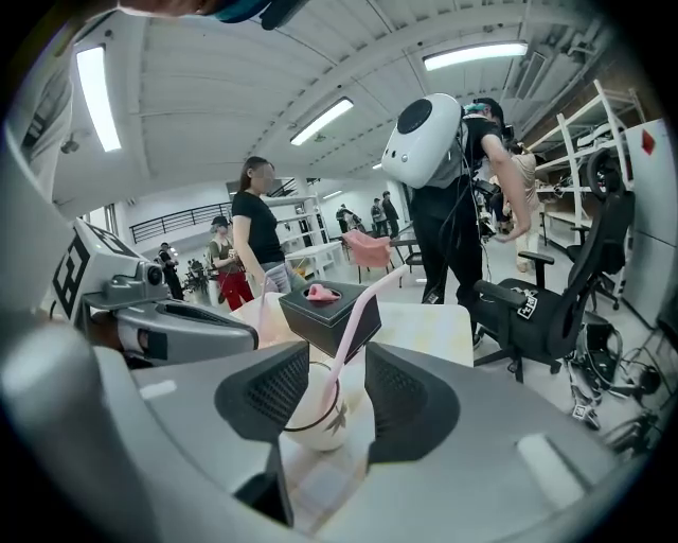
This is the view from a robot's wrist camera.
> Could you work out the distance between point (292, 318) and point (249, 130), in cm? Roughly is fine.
approximately 315 cm
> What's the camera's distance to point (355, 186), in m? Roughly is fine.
approximately 4.84 m
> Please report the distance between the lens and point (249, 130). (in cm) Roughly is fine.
approximately 196 cm
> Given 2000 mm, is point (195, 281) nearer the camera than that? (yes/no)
no
